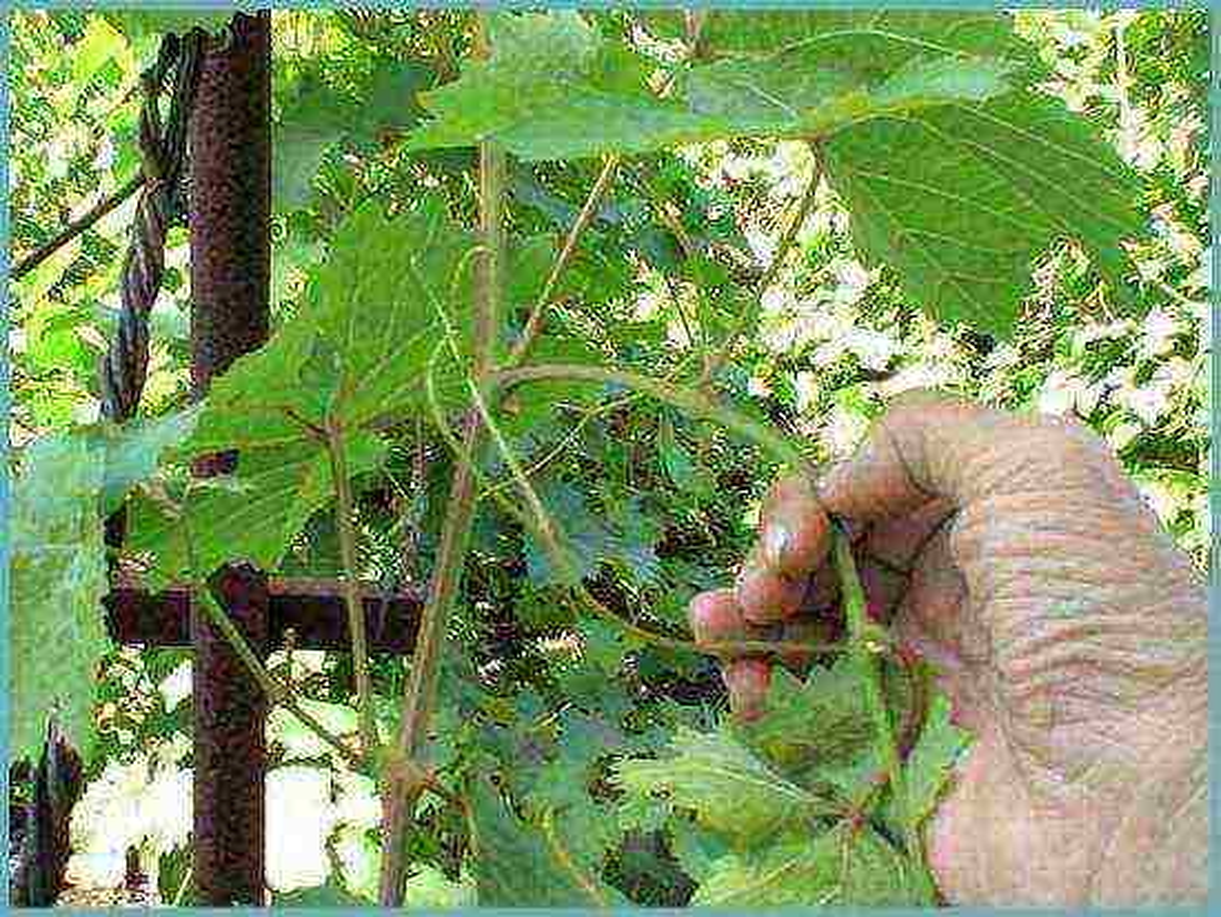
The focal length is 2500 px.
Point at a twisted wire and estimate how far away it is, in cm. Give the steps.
Location: (149, 218)
Edges: (118, 418), (185, 36)
Apparent size = √((185 - 118)² + (418 - 36)²) = 388 px
True size ≈ 11.7 cm
Distance = focal length × true size / apparent size = 2500 × 11.7 / 388 = 75.4 cm
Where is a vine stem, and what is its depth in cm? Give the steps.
Location: (451, 547)
Edges: (391, 907), (485, 14)
Apparent size = √((485 - 391)² + (907 - 14)²) = 898 px
True size ≈ 27.7 cm
Distance = focal length × true size / apparent size = 2500 × 27.7 / 898 = 77.1 cm
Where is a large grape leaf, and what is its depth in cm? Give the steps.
Location: (709, 101)
Edges: (425, 101), (1006, 78)
Apparent size = √((1006 - 425)² + (101 - 78)²) = 581 px
True size ≈ 15.1 cm
Distance = focal length × true size / apparent size = 2500 × 15.1 / 581 = 65.0 cm
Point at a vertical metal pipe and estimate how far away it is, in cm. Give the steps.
Location: (212, 351)
Edges: (225, 904), (238, 18)
Apparent size = √((238 - 225)² + (904 - 18)²) = 886 px
True size ≈ 31.9 cm
Distance = focal length × true size / apparent size = 2500 × 31.9 / 886 = 90.0 cm
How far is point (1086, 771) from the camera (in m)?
0.746
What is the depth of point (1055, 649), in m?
0.740
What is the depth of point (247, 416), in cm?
77.5
